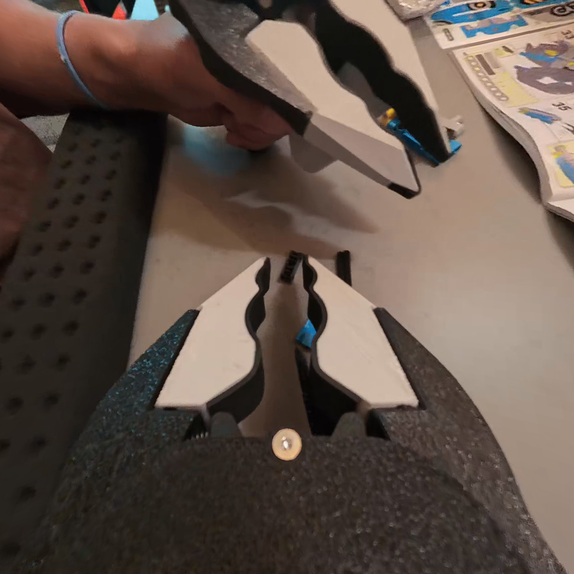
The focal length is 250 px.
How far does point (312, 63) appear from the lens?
0.351 feet

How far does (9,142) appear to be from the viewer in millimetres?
213

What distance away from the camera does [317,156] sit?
143 mm

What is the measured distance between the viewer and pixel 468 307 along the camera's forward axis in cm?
15.4

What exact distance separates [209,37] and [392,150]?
89 millimetres

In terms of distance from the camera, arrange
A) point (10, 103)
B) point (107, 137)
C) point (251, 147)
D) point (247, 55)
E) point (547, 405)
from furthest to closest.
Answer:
point (10, 103)
point (107, 137)
point (251, 147)
point (547, 405)
point (247, 55)

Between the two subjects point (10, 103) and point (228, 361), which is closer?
point (228, 361)

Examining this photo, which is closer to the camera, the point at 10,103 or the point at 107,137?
the point at 107,137

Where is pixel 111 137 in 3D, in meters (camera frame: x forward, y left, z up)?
(0.223, 0.157, 0.135)

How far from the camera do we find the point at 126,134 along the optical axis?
0.223 meters

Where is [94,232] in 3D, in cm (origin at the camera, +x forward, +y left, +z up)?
(18.7, 14.4, 4.1)

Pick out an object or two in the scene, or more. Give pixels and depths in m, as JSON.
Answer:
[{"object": "black perforated panel", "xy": [66, 277], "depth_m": 0.176}]

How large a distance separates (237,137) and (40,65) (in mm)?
172

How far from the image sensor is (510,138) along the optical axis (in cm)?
19.4

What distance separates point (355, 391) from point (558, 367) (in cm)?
15.0

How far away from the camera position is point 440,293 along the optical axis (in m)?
0.159

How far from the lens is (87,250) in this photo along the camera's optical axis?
0.597 ft

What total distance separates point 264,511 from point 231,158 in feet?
0.803
